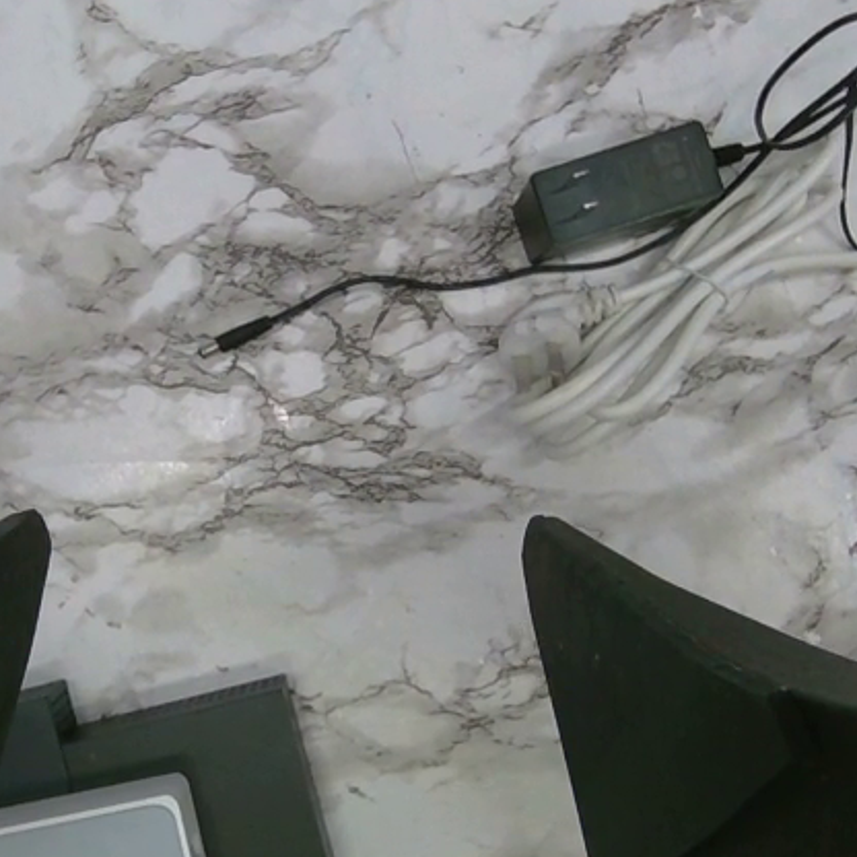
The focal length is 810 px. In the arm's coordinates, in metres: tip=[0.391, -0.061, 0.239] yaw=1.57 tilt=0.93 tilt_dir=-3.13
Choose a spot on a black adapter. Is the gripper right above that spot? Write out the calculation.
Black adapter: pixel (631, 190)
Where the gripper would land: (312, 500)
Offset right in the image ≈ 0.130 m
Offset up in the image ≈ 0.126 m
Image right, in the arm's axes = (cos(yaw), sin(yaw)) = (cos(1.57), sin(1.57)) = (0.001, 1.000)
Image up, in the arm's axes = (-sin(yaw), cos(yaw)) = (-1.000, 0.001)
Move = offset right · image right + offset up · image up = 0.130 · (0.001, 1.000) + 0.126 · (-1.000, 0.001) = (-0.126, 0.130) m
Goal = tip + move = (0.391, -0.061) + (-0.126, 0.130) = (0.265, 0.069) m
Distance to move = √((-0.126)² + 0.130²) = 0.181 m
Lined up (within 0.02 m)? 0.181 ≥ 0.02, so no
